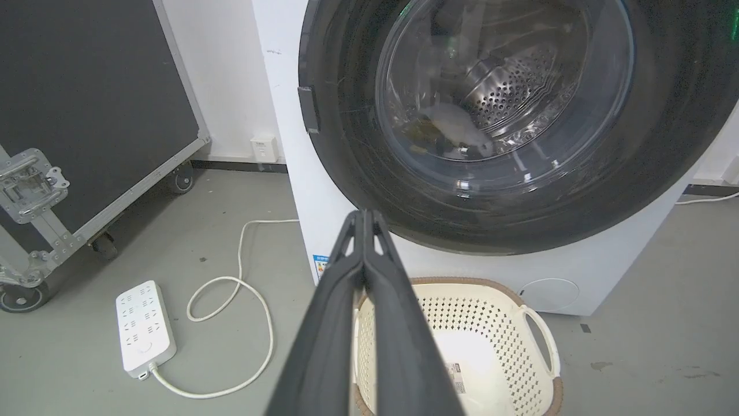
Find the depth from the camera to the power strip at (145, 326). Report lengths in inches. Maybe 24.5 in.
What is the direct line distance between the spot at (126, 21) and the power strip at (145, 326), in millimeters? Looks like 820 mm.
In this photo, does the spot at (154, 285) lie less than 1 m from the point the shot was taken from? Yes.
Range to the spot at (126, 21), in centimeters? Roughly 75.4 cm from the viewpoint.
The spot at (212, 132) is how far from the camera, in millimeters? I'd estimate 1146 mm.
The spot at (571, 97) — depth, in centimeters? 35.9 cm from the camera.
